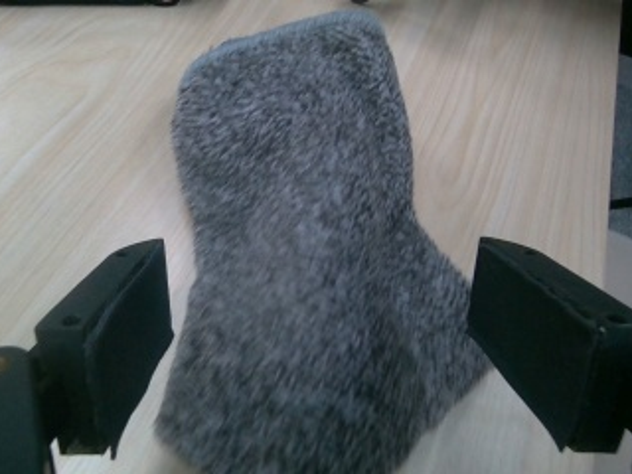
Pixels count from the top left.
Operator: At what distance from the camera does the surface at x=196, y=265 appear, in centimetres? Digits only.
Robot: 15.1
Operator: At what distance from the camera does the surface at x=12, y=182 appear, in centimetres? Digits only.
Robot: 15.4
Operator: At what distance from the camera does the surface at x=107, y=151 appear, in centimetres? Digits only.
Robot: 16.9
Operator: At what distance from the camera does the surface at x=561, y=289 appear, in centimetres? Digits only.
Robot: 7.6
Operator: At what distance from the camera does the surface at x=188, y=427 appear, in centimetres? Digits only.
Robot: 11.8
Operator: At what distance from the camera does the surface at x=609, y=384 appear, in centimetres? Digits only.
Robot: 6.8
